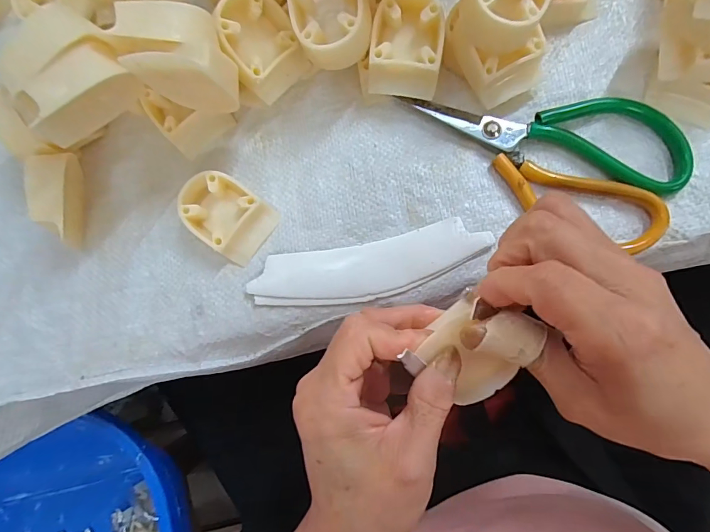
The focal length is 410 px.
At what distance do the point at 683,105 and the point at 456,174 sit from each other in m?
0.15

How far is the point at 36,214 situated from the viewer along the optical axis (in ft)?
0.86

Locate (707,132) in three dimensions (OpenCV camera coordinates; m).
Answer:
(0.228, -0.086, 0.255)

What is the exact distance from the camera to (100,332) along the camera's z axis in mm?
287

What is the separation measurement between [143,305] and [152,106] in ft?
0.47

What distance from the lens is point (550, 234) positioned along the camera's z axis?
153mm

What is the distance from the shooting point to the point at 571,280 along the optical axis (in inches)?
5.59

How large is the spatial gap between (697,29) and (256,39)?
26.8 cm

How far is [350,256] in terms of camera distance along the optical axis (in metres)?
0.27

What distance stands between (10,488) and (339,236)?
588 millimetres

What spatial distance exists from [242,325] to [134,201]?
0.412 feet

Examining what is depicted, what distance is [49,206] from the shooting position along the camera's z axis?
0.865 ft

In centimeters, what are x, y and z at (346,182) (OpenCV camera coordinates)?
(-0.6, -5.8, 28.6)

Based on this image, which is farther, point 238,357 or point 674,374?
point 238,357

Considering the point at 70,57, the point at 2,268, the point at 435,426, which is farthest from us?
the point at 2,268

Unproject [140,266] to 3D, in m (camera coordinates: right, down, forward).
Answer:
(-0.151, 0.000, 0.295)

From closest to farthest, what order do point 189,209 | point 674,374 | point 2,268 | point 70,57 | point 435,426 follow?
point 674,374 → point 435,426 → point 70,57 → point 189,209 → point 2,268

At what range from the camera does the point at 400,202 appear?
0.28 meters

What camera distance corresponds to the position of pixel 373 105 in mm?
290

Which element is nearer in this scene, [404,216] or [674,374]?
[674,374]

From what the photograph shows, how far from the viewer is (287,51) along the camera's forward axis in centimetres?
27.4

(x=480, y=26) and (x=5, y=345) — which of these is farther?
(x=5, y=345)

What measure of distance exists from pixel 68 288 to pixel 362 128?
0.24m
